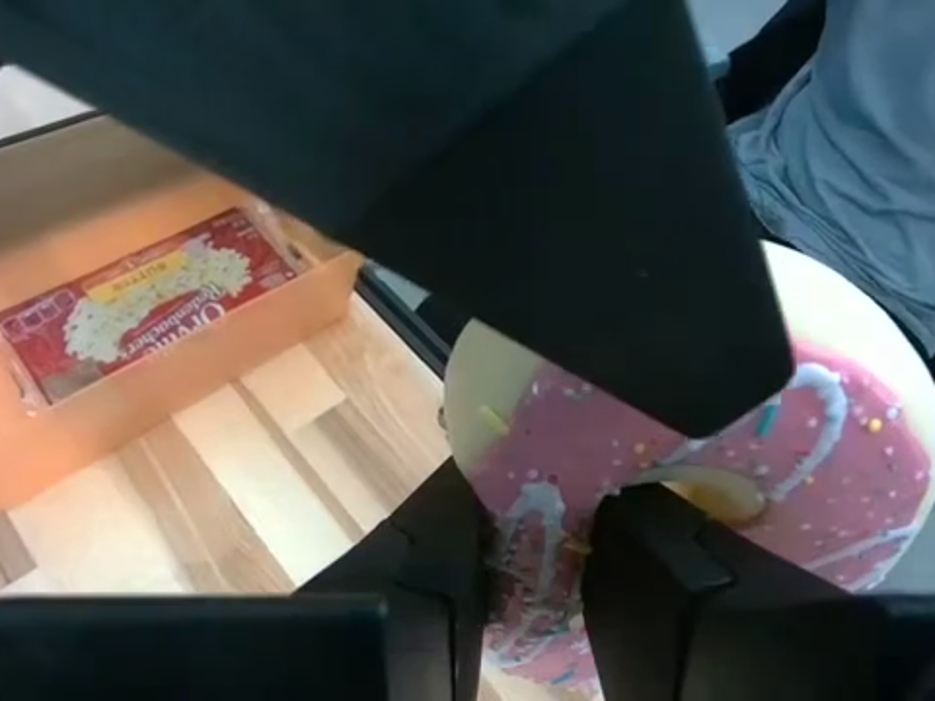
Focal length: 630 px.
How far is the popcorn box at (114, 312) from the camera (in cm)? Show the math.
True span: about 16.7 cm
Edges: (20, 361), (270, 233)
Span in the image = sqrt((270 - 20)^2 + (361 - 233)^2) = 281 px
Distance = focal length * true span / span in the image = 630 * 16.7 / 281 = 37.4 cm
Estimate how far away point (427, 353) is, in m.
0.419
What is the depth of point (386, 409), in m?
0.390
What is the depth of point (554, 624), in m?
0.088
